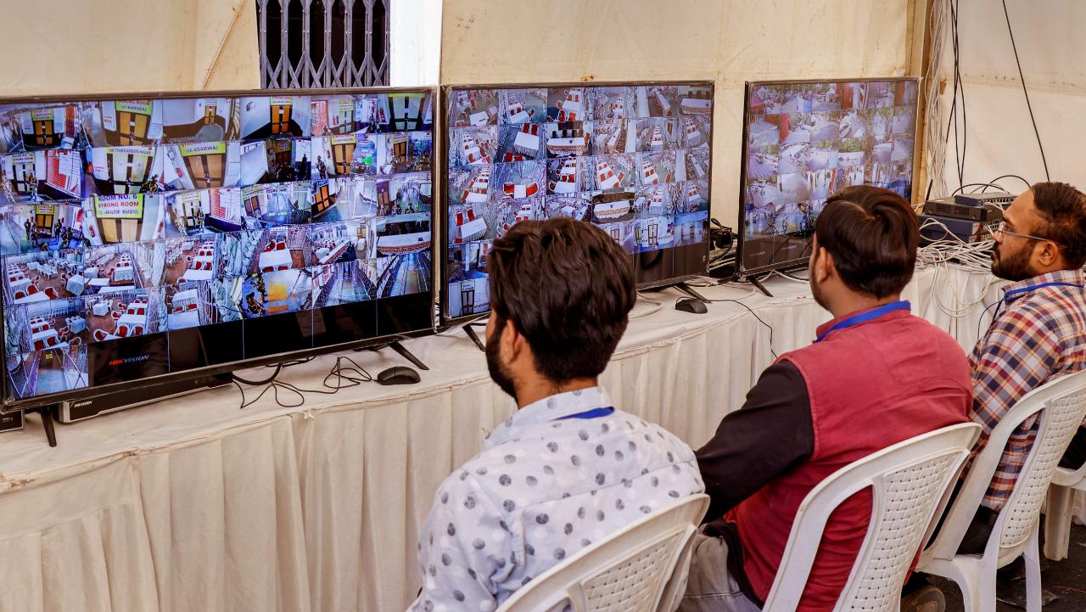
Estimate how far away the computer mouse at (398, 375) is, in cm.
225.2
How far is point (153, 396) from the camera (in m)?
2.025
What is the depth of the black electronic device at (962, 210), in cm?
377.9
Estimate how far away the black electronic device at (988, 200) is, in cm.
386.3
